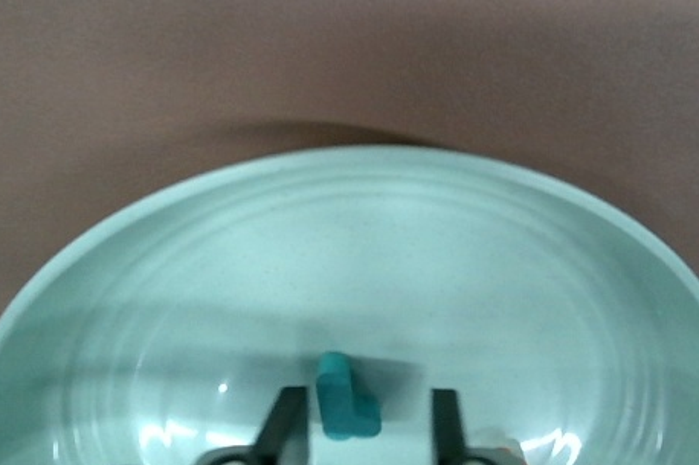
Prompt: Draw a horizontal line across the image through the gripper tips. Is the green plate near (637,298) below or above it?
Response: Above

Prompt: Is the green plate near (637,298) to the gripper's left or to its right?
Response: Right

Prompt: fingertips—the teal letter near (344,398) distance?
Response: Around 0.013 metres

